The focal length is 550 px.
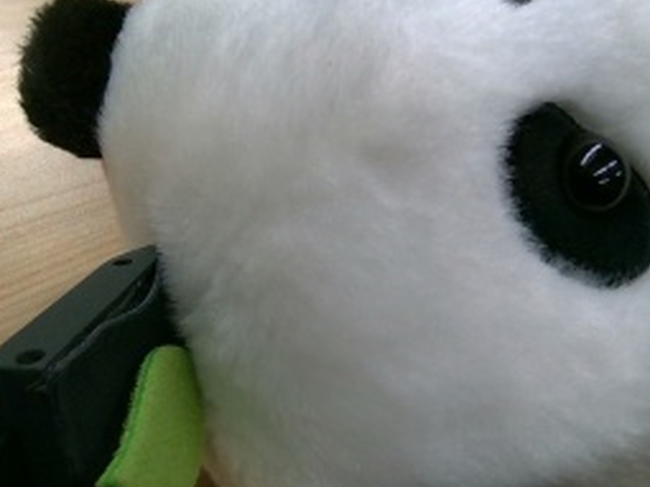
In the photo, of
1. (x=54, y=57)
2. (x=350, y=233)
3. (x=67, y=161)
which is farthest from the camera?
(x=67, y=161)

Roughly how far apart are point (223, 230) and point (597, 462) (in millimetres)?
57

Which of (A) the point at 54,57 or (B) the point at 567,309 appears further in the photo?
(A) the point at 54,57

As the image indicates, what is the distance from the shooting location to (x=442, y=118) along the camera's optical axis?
6.9 centimetres

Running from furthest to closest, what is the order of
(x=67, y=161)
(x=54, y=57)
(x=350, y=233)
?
1. (x=67, y=161)
2. (x=54, y=57)
3. (x=350, y=233)

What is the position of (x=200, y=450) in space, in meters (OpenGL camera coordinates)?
(-0.018, -0.030, -0.081)

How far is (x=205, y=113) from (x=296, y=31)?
0.055 feet

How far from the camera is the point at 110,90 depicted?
3.63 inches

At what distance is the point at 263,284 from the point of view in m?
0.07

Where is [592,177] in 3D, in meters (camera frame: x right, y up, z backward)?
(0.034, 0.008, -0.066)

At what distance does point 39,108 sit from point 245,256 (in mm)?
57

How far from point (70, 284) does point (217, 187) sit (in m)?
0.09

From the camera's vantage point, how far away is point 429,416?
71 millimetres

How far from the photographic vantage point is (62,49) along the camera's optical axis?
0.321ft

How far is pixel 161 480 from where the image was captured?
2.84 inches

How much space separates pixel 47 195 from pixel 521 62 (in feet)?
0.47

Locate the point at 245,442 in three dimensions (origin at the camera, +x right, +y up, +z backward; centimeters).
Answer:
(-1.1, -2.9, -8.0)

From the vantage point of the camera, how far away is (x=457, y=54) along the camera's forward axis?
0.07 m

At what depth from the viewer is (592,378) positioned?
7.1cm

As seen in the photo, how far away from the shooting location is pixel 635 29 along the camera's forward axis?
0.06 meters

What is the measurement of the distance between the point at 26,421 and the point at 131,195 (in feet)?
0.13

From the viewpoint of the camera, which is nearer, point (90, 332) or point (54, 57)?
point (90, 332)

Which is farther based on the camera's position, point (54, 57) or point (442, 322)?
point (54, 57)
